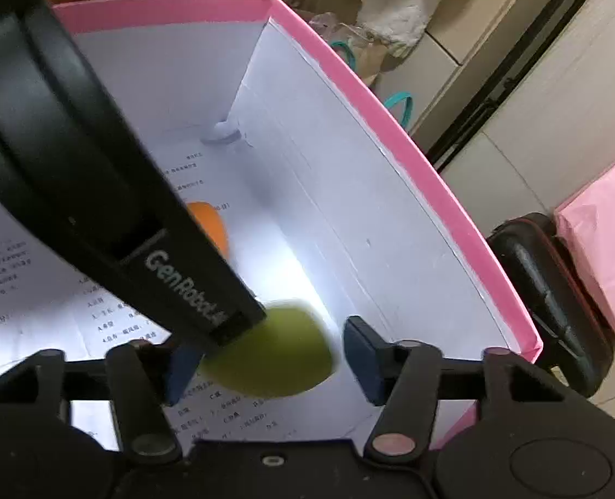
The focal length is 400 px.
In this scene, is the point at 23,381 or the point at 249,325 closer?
the point at 23,381

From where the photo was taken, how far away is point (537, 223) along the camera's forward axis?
691mm

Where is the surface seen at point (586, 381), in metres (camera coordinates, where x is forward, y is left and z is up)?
(0.568, -0.496, -0.233)

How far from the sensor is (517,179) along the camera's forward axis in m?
0.784

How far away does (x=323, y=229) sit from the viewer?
218mm

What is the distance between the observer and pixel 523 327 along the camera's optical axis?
0.476 feet

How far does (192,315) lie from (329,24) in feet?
3.305

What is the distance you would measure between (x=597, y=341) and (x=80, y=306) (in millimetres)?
772

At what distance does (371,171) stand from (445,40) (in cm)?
93.5

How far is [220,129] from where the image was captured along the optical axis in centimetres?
24.9

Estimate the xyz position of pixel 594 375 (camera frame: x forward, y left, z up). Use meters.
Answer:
(0.568, -0.514, -0.225)

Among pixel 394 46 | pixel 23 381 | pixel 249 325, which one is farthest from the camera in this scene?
pixel 394 46

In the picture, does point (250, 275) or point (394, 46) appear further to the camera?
point (394, 46)

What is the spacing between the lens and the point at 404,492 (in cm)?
4.8

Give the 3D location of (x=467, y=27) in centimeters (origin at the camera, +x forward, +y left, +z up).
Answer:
(83.9, -40.4, 53.7)

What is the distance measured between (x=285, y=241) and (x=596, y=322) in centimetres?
66.9

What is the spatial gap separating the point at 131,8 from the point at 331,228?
0.145 metres

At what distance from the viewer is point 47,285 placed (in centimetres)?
17.7

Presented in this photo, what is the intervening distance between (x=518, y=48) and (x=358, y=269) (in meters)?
0.525

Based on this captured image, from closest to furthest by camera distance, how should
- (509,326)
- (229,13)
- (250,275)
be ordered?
(509,326) → (229,13) → (250,275)

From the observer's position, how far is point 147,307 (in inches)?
2.85

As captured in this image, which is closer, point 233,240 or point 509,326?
point 509,326

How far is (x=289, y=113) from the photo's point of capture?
0.208 meters
